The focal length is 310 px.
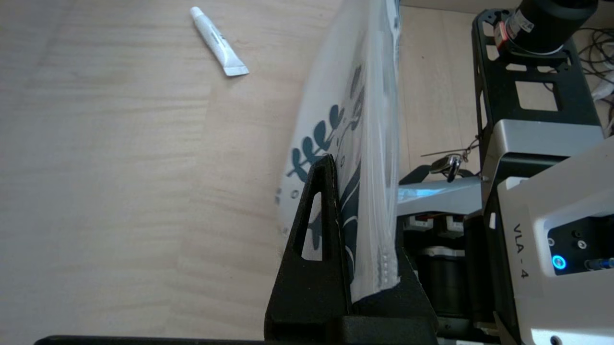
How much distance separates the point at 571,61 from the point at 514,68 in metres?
0.094

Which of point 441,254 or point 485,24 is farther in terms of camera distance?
point 441,254

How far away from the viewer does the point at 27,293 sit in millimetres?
174

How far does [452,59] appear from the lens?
4.385 feet

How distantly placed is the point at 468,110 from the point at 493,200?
960 mm

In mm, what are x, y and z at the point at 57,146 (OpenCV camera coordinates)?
(-170, -21, 210)

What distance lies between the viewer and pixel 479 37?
0.500 meters

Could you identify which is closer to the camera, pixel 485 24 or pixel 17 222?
pixel 17 222

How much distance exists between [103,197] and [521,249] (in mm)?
416

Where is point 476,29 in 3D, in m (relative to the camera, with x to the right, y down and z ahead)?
(0.279, -0.245, 0.510)

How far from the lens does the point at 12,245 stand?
18.3cm

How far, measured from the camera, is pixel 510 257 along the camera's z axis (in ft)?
1.222

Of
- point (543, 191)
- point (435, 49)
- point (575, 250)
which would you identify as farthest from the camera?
point (435, 49)

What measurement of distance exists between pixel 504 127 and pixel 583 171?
0.151 meters

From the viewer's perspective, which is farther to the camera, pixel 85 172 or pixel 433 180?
pixel 433 180

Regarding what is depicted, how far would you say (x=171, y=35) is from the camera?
0.252 metres

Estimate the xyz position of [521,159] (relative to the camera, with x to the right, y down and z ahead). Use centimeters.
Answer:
(28.6, -2.3, 41.2)

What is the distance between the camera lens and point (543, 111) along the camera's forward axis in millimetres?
439

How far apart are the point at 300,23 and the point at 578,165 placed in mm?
291

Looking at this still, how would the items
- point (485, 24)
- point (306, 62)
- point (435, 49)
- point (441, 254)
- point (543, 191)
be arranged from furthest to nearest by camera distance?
point (435, 49) > point (441, 254) > point (485, 24) > point (543, 191) > point (306, 62)

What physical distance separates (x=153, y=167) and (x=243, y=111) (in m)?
0.074

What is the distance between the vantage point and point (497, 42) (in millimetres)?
485

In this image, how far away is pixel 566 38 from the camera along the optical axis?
1.455ft
